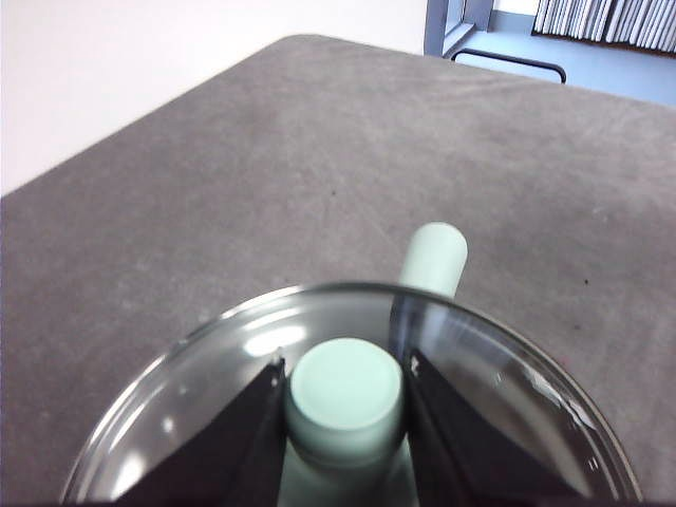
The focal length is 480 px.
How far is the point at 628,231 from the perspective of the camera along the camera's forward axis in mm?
442

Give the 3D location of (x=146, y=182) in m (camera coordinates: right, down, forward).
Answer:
(-0.206, -0.074, 0.498)

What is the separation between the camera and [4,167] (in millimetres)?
475

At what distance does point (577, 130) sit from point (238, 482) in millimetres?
608

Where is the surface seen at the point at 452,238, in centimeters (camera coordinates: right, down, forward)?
(5.7, -0.9, 25.7)

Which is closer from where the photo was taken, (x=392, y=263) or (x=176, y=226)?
(x=392, y=263)

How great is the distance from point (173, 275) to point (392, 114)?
1.137 ft

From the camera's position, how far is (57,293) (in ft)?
1.273

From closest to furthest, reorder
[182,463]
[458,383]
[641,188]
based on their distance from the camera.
1. [182,463]
2. [458,383]
3. [641,188]

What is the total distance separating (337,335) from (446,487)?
10.6 centimetres

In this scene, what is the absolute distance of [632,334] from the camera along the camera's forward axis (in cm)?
36.0

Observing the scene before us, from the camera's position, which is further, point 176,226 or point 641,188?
point 641,188

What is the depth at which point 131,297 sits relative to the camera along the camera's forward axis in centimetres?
38.4

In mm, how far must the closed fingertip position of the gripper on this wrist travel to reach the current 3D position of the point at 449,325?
67

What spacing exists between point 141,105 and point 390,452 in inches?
23.42

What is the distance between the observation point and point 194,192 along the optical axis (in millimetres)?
485

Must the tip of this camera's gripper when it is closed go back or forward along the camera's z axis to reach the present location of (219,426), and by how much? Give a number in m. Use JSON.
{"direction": "back", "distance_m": 0.037}

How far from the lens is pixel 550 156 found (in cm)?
53.3

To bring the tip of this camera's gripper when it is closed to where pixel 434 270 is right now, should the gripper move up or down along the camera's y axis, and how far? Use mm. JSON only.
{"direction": "up", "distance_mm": 21}

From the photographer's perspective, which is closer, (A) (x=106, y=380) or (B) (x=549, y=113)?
(A) (x=106, y=380)

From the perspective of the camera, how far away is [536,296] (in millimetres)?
387

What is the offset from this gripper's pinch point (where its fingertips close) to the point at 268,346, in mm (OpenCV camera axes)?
(-29, 5, 53)

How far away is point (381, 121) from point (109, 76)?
0.316 meters

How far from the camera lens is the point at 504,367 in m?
0.168

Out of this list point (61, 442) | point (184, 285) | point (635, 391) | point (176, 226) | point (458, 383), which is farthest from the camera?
point (176, 226)

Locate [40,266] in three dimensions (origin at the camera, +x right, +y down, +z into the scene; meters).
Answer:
(-0.259, 0.011, 0.410)

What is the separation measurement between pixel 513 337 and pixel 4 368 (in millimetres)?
346
